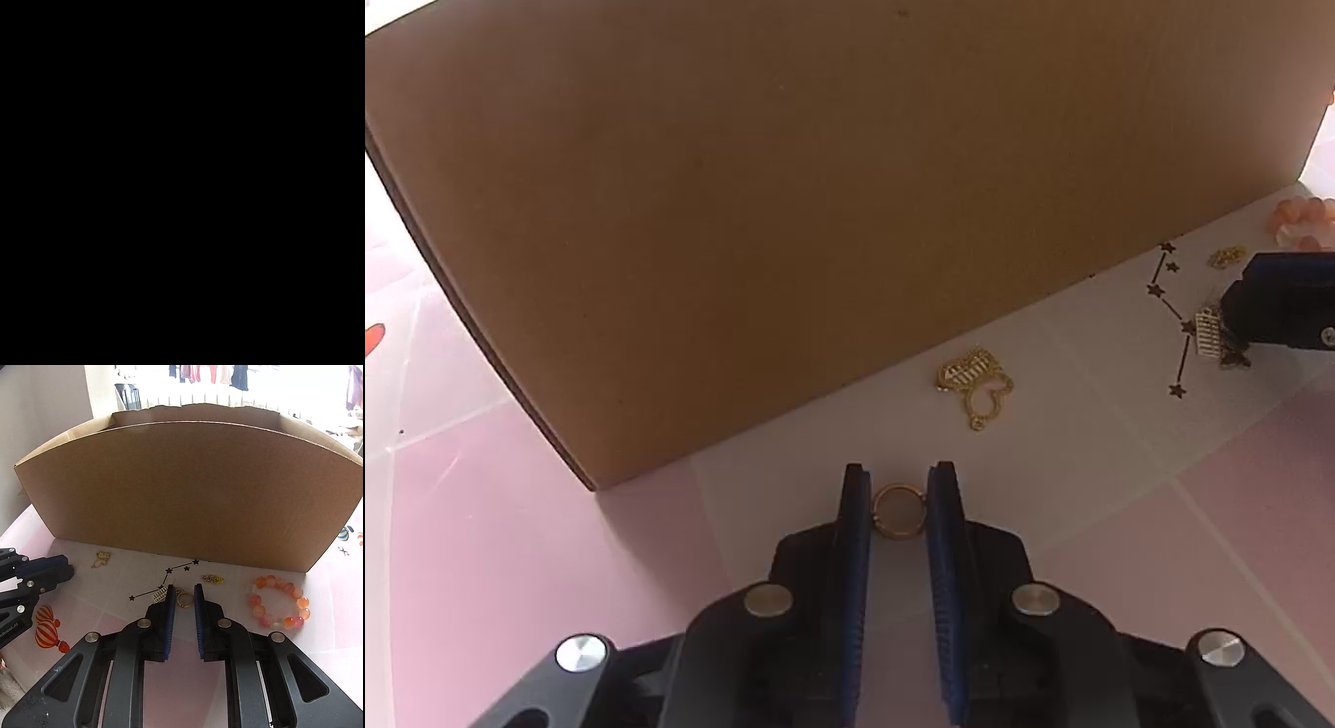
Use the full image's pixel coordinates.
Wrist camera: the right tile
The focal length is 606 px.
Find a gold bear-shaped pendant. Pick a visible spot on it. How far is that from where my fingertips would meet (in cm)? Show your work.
Where the fingertips would meet: at (890, 504), depth: about 13.1 cm
Gold bear-shaped pendant: at (973, 383), depth: about 16.0 cm
Ahead = object depth - fingertip depth = 16.0 - 13.1 = 2.9 cm
Right of the fingertips: about 2.3 cm
Down from the fingertips: about -2.5 cm
Straight-line distance = sqrt(ahead^2 + right^2 + down^2) = sqrt(2.9^2 + 2.3^2 + (-2.5)^2) = 4.5 cm
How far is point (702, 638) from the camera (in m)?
0.071
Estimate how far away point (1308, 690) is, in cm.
9.7
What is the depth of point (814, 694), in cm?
6.7
